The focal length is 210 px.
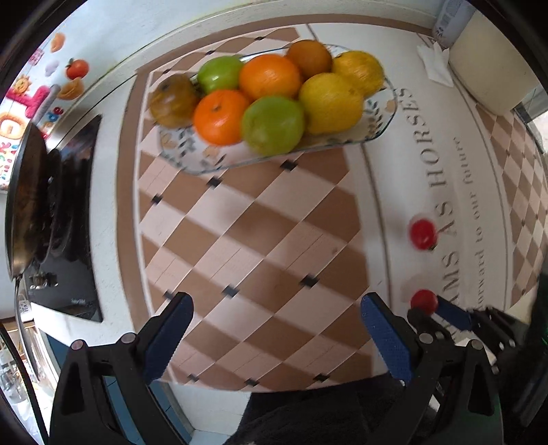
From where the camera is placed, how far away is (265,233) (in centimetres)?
20.7

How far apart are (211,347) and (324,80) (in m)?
0.30

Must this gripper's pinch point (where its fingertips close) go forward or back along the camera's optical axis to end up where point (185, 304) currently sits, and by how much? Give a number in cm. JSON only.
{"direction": "back", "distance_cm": 3.1}

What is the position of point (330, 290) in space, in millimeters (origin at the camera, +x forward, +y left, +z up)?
(197, -54, -57)

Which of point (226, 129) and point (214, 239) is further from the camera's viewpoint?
point (214, 239)

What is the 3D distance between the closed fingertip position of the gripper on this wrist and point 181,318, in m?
0.06

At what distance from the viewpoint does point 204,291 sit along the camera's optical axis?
21.4 centimetres

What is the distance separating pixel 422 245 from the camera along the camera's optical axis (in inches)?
6.57

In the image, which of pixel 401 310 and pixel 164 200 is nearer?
pixel 401 310

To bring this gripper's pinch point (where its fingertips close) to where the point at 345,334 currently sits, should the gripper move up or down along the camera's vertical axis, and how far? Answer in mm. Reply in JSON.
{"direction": "down", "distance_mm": 71}

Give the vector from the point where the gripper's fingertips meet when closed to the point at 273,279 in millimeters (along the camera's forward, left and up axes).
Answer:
(74, 2, -11)

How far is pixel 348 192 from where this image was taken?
19.8 cm

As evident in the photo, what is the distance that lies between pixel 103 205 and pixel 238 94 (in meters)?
0.26

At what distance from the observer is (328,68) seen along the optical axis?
16.2cm

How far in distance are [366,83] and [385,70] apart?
10.9 centimetres

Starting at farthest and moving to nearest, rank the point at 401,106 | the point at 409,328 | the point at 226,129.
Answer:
the point at 401,106
the point at 226,129
the point at 409,328

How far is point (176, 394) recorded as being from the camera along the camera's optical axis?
1097 mm

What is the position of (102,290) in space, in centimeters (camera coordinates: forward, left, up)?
(24.0, 27.7, -9.1)

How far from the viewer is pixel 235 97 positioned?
162 millimetres

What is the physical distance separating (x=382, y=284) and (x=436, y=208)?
107 millimetres

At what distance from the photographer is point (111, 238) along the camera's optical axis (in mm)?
238

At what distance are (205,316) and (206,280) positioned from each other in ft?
0.14

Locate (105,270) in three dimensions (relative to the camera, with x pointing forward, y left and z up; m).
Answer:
(0.239, 0.261, -0.057)

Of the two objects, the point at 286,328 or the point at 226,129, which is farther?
the point at 286,328

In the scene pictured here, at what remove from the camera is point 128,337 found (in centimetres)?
6.4

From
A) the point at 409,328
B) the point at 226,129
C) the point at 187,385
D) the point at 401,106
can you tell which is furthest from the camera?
the point at 187,385

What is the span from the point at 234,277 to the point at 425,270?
207mm
